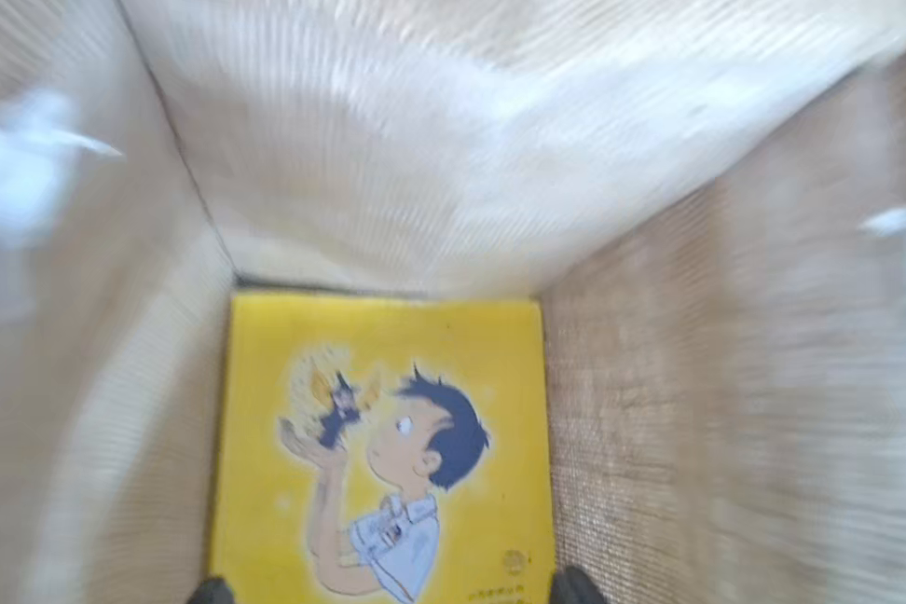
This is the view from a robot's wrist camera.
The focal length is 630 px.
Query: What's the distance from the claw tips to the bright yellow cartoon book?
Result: 18.0 cm
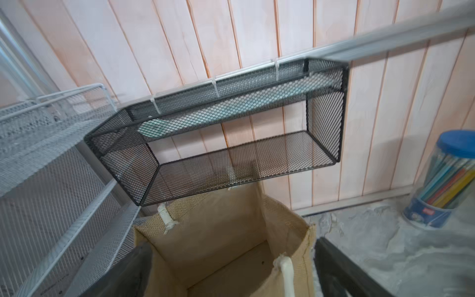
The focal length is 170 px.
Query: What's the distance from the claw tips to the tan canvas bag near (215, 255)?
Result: 30.0 cm
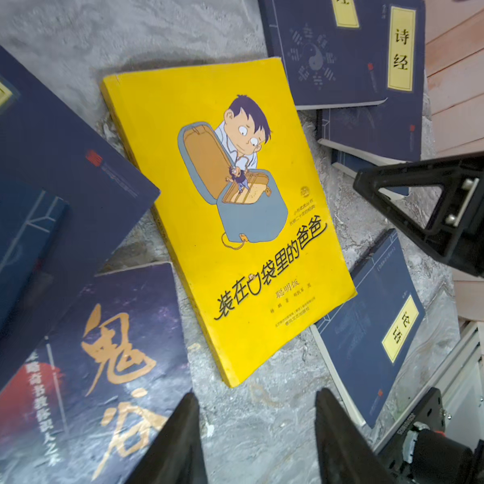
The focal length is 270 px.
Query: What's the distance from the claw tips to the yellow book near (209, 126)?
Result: 16.6 cm
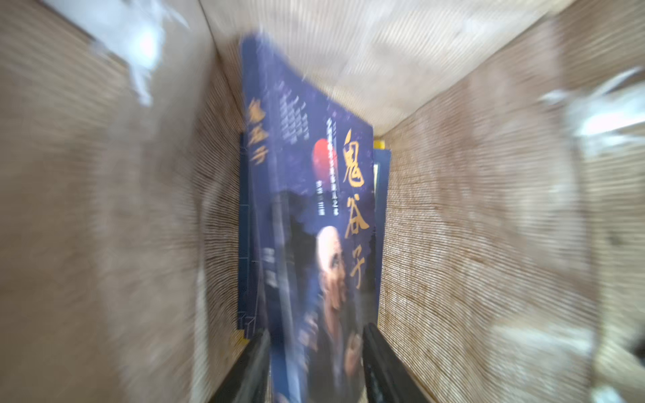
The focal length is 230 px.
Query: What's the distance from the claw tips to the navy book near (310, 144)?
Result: 8.2 cm
